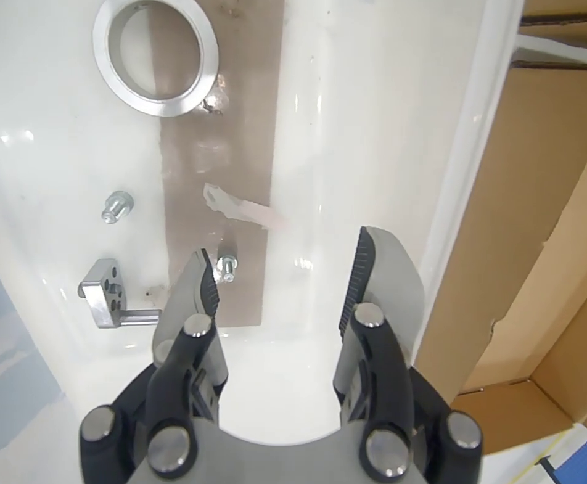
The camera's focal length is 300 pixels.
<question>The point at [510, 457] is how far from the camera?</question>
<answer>255.4cm</answer>
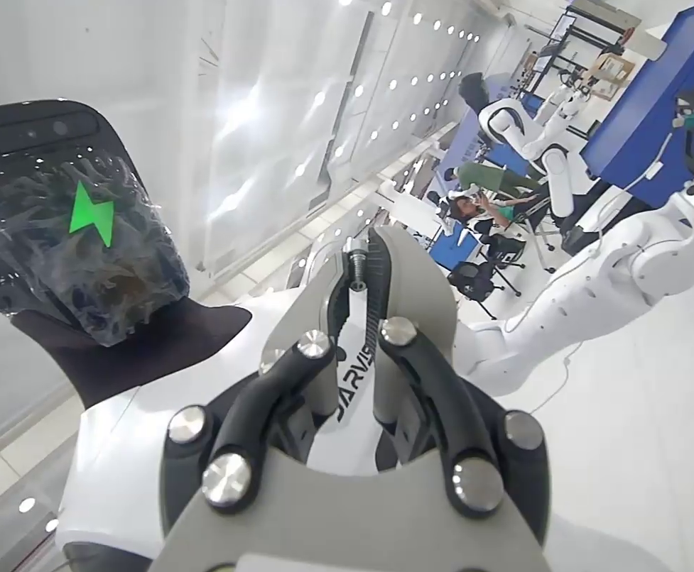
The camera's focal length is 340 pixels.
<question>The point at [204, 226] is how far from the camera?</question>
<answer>407.5cm</answer>
